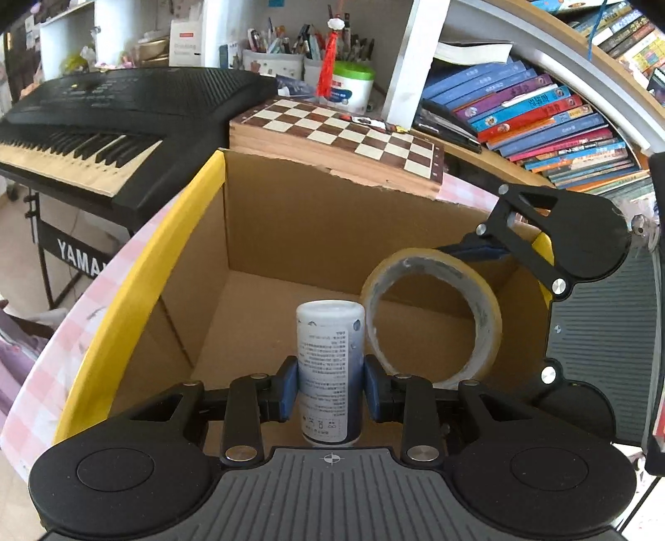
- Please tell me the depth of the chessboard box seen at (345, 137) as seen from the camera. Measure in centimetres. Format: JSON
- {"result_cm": 36.8}
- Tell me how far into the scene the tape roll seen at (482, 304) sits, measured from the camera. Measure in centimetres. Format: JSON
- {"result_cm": 17.1}
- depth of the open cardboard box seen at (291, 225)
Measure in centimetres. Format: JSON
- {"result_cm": 21.8}
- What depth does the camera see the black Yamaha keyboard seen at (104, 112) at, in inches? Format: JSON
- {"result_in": 14.4}
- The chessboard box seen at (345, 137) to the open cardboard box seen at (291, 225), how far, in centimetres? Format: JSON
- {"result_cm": 21.6}
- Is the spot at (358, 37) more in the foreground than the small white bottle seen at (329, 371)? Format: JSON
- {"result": false}
